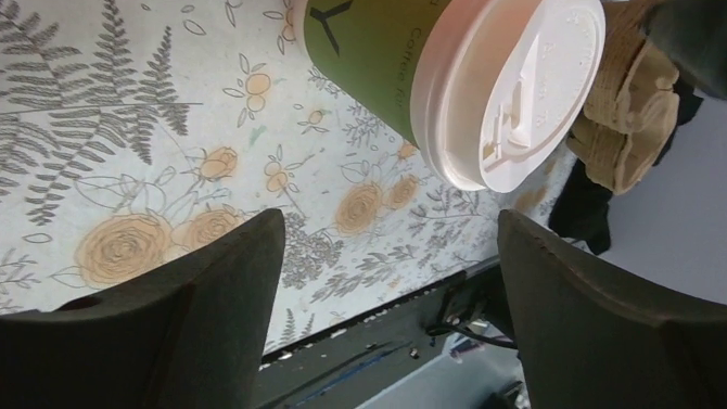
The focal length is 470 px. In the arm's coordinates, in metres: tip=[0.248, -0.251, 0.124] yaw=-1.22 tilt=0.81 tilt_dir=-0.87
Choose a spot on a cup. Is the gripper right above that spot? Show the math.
Cup: at (456, 40)
Going straight down, the gripper lands at: (223, 91)
Error right in the picture ≈ 0.030 m
Error up in the picture ≈ 0.049 m
Picture right, in the arm's axes = (cos(yaw), sin(yaw)) = (cos(-1.22), sin(-1.22)) = (0.344, -0.939)
Picture up, in the arm's axes = (-sin(yaw), cos(yaw)) = (0.939, 0.344)
Move = error right · picture right + error up · picture up = 0.030 · (0.344, -0.939) + 0.049 · (0.939, 0.344) = (0.056, -0.011) m
Goal = tip + move = (0.248, -0.251) + (0.056, -0.011) = (0.304, -0.262) m
Distance to move = √(0.056² + (-0.011)²) = 0.057 m
Lined up (within 0.02 m)? 0.057 ≥ 0.02, so no
